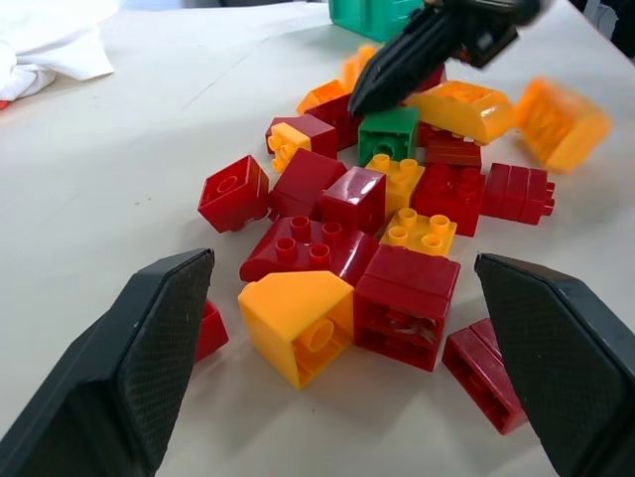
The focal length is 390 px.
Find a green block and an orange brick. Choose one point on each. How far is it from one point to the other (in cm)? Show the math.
Green block: pixel (388, 134), depth ≈ 22.8 cm
Orange brick: pixel (561, 118), depth ≈ 22.0 cm
Offset in the image plane ≈ 9.8 cm
Depth offset = 22.8 − 22.0 = 0.8 cm
Straight-line distance = √(offset in the image plane² + depth offset²) = √(9.8² + 0.8²) = 9.8 cm
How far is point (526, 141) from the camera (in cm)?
25.5
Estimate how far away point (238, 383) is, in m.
0.148
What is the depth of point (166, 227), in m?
0.229
